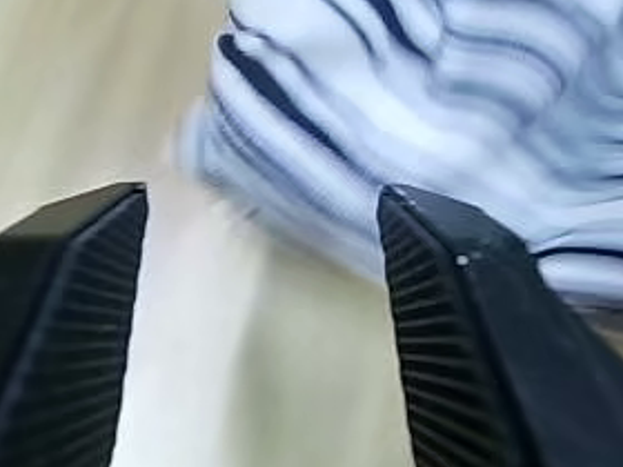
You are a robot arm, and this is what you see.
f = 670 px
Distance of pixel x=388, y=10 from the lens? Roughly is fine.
around 0.14 m
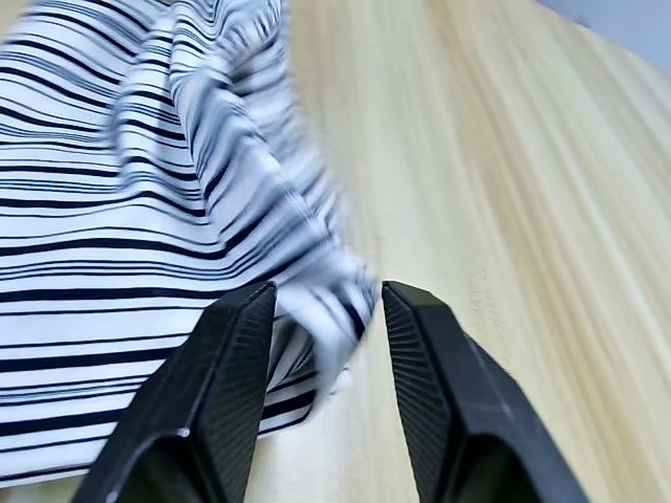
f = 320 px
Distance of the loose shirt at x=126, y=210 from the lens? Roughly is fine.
around 0.14 m
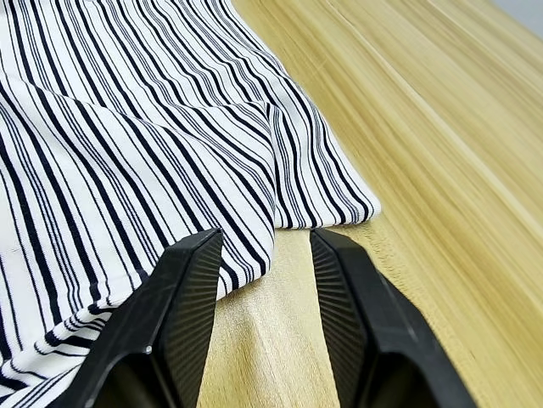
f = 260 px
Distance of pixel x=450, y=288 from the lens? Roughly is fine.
around 0.17 m
